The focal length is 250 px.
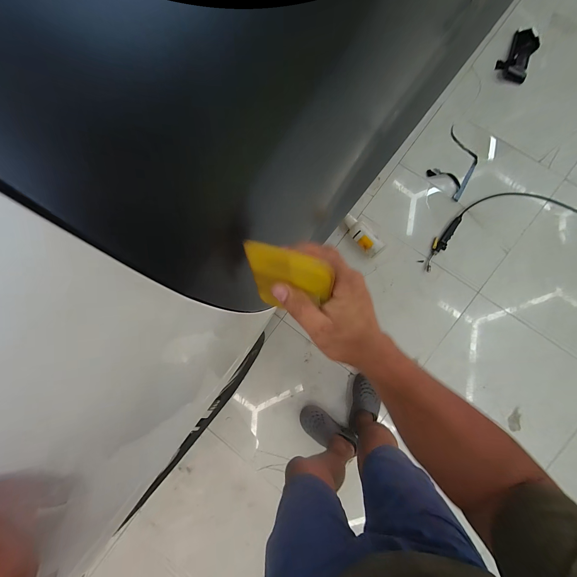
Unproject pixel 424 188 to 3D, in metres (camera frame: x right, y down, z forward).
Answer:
(0.599, -0.440, 1.126)

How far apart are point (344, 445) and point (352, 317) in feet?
3.277

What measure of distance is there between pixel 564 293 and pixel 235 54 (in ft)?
5.103

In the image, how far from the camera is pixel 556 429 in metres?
1.022

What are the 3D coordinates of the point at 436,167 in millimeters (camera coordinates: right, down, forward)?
(659, -539, 1138)

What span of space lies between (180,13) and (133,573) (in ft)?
6.925

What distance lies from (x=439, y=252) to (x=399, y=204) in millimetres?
268

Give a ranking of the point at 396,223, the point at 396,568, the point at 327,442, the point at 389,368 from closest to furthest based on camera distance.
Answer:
the point at 389,368 < the point at 396,568 < the point at 327,442 < the point at 396,223

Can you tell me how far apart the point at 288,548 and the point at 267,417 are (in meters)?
0.604

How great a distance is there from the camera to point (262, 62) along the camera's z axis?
1.501ft

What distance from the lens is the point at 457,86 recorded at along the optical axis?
1.136 metres

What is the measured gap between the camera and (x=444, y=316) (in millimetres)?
1071

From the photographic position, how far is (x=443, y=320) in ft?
3.527

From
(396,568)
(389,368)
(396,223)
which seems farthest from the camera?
(396,223)

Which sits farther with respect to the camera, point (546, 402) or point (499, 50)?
point (499, 50)

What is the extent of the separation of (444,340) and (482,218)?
21.30 inches

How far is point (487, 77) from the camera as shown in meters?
1.124

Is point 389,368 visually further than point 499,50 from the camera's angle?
No

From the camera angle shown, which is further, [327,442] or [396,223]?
[396,223]

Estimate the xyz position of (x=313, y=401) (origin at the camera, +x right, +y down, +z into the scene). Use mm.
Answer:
(110, 497, 1118)

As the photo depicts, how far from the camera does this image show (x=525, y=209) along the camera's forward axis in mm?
1030

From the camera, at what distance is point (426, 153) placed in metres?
1.136

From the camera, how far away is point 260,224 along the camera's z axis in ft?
1.925
